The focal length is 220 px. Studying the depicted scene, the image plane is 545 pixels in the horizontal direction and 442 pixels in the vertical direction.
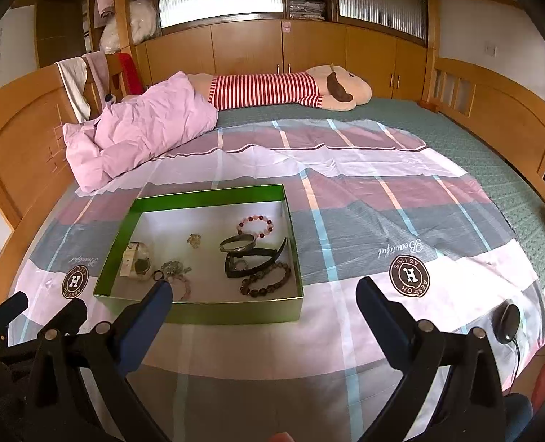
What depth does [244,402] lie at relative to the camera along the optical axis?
191 millimetres

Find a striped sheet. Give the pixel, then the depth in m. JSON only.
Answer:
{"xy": [359, 213], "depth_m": 0.397}

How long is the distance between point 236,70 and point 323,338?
1.268m

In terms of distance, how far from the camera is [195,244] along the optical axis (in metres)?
0.364

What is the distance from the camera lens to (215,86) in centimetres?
87.0

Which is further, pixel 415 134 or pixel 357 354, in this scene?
pixel 415 134

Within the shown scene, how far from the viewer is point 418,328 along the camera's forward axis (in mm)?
63

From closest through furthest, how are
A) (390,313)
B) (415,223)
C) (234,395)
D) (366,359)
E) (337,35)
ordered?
(390,313) → (234,395) → (366,359) → (415,223) → (337,35)

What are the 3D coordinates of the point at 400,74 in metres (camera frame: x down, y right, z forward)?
(-0.978, 0.872, 1.063)

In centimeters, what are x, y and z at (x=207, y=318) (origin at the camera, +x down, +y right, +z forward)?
(12.0, -7.9, 24.5)

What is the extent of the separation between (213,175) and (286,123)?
1.212ft

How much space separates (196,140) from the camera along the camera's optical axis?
682 millimetres

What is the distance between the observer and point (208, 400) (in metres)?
0.190

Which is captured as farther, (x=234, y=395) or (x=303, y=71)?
(x=303, y=71)

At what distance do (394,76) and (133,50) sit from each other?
1614 mm

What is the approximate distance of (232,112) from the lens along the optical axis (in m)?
0.902

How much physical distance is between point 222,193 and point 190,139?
43.0 centimetres

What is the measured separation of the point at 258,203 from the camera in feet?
1.261
